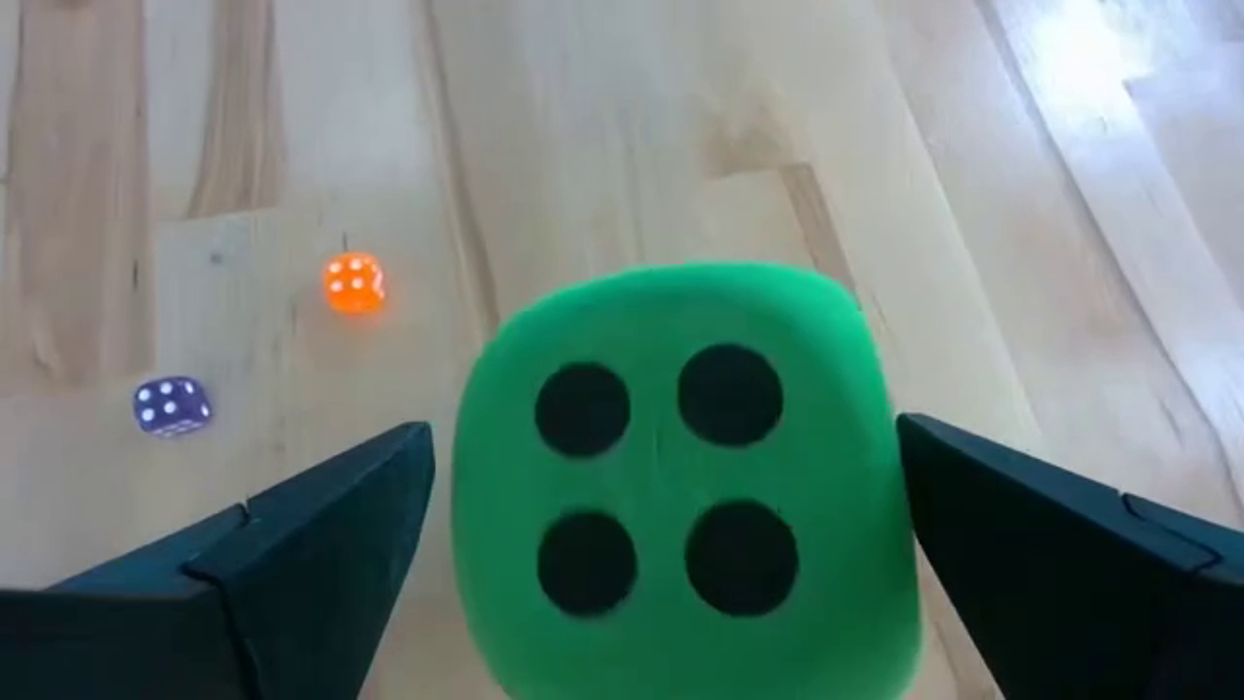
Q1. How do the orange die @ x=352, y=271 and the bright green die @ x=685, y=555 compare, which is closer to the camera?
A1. the bright green die

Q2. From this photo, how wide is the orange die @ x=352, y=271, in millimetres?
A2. 17 mm

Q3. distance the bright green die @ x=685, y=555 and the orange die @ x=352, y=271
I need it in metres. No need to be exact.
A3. 0.13 m

